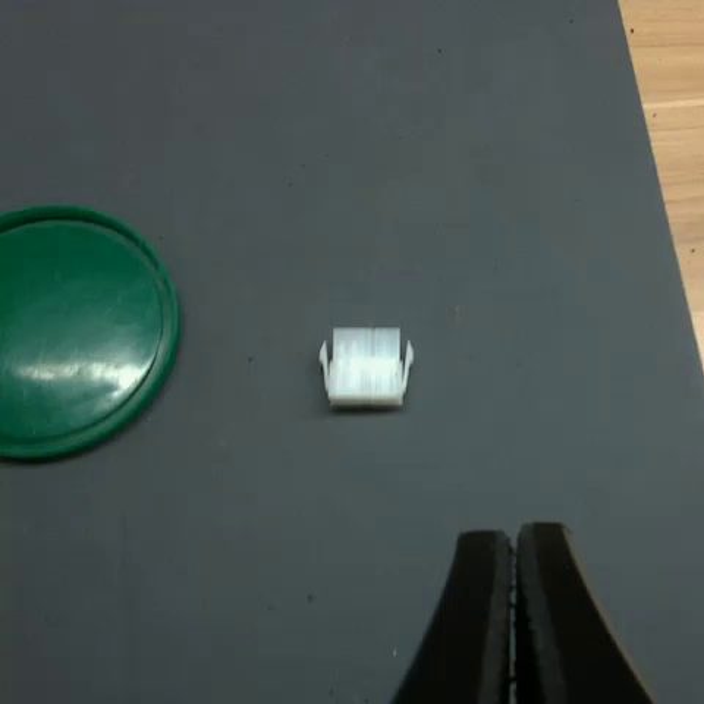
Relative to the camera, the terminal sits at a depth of 296 mm.
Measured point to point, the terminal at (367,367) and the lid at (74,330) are 98 mm apart.
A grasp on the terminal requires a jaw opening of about 29 mm.
